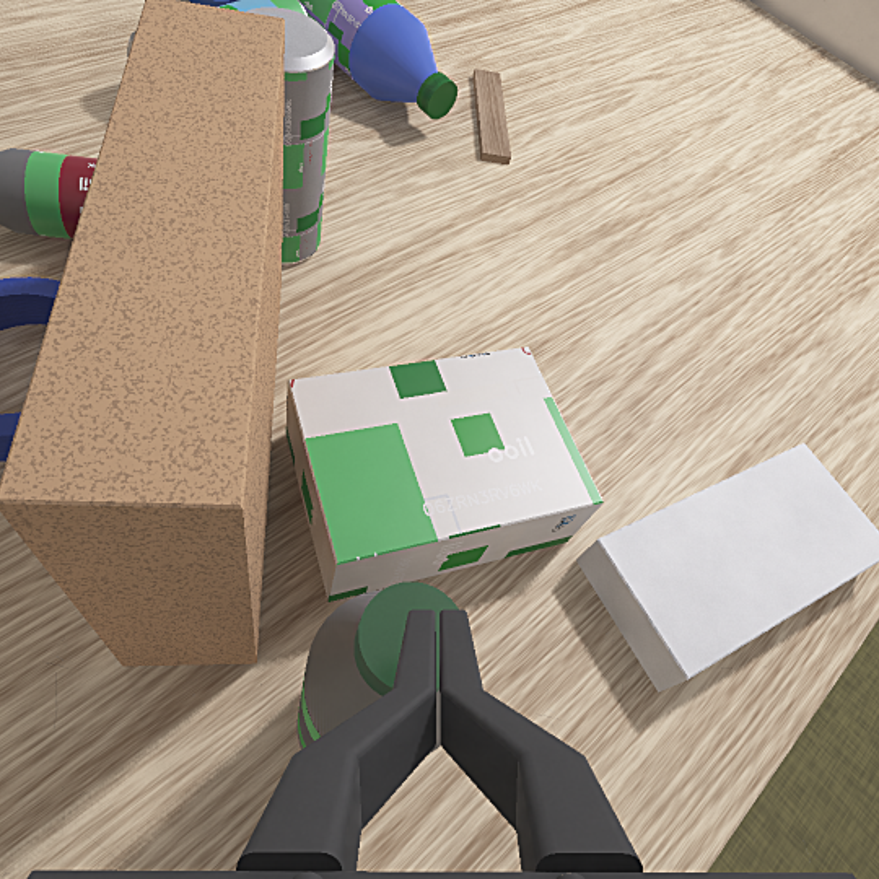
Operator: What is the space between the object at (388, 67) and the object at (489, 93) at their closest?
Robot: 3.2cm
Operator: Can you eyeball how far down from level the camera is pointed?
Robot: 56 deg
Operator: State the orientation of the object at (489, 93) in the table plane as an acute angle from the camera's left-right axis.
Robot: 88 deg
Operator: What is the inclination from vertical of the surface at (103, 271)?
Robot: 90 deg
